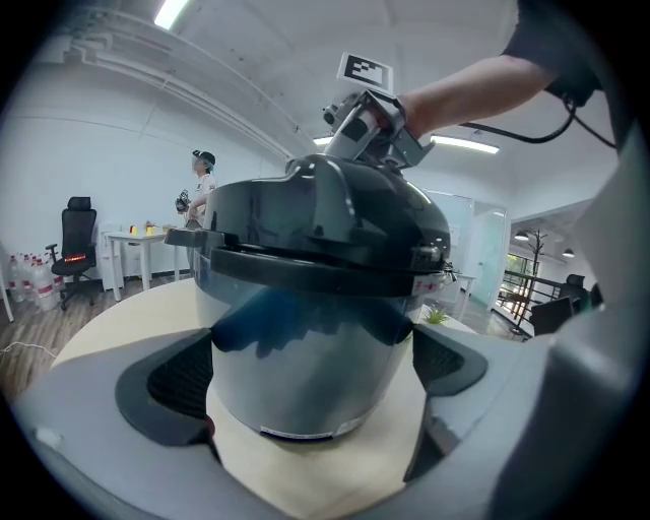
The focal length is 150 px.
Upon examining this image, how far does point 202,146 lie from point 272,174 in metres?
1.906

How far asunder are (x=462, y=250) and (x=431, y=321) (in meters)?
3.869

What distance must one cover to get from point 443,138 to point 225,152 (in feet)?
13.122

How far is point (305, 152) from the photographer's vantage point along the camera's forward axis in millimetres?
4145

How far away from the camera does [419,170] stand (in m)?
3.057

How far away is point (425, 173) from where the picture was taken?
3.017 metres

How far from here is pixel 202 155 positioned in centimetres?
132.2

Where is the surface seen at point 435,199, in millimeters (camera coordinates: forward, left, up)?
(2990, -2681, 1385)

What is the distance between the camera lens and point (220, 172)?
2.448 m

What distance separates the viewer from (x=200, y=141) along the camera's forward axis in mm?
1892

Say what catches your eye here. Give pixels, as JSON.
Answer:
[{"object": "pressure cooker", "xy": [269, 351]}]

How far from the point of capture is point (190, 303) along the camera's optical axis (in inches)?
13.00

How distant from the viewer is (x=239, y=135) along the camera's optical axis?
2.519 metres

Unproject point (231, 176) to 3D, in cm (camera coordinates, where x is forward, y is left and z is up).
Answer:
(266.1, 185.8, 169.1)
